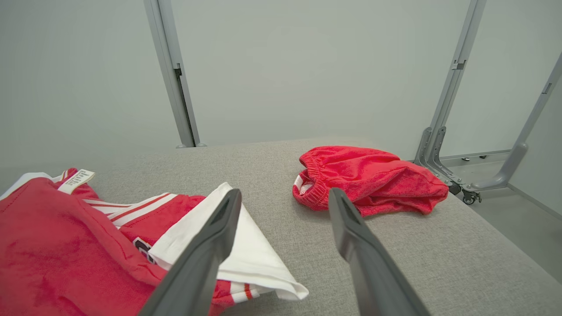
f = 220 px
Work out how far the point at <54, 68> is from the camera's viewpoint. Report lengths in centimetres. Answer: 59.7 cm
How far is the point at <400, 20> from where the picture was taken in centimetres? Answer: 69.8 cm
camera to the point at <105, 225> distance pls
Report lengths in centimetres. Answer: 17.9 cm
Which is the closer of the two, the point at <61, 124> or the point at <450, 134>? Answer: the point at <61, 124>
